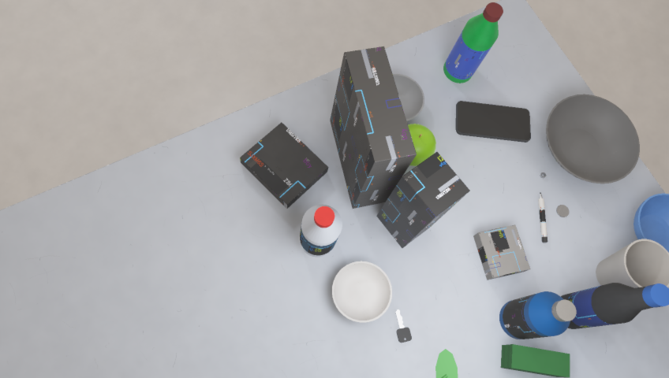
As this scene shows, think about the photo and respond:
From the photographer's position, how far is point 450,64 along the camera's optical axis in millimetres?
1014

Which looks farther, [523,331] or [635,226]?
[635,226]

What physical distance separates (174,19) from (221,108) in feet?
1.247

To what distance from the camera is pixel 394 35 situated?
1.907 m

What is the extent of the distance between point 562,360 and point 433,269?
24.6 centimetres

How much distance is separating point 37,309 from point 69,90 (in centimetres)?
108.9

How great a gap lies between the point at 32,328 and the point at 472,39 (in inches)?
33.95

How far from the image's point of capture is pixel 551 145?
1.001 m

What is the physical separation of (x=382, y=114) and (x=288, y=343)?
400 mm

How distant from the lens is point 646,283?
897mm

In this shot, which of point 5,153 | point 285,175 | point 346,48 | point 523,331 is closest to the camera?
point 523,331

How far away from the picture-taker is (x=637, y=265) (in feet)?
3.044

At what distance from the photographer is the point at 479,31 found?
2.978 ft

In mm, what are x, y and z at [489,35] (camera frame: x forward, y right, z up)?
(910, 266, 263)

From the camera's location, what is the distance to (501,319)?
898 mm

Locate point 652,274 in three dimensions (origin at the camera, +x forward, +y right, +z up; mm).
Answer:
(895, 537, -145)

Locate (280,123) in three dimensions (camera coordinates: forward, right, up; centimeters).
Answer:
(95.3, -9.7, 11.8)

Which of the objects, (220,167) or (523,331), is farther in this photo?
(220,167)

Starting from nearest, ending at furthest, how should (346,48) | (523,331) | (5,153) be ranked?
(523,331)
(5,153)
(346,48)

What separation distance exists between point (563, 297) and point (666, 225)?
0.872 ft

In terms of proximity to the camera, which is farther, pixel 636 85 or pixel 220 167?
pixel 636 85

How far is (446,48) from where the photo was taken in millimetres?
1070

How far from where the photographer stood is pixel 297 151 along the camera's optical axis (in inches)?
36.95
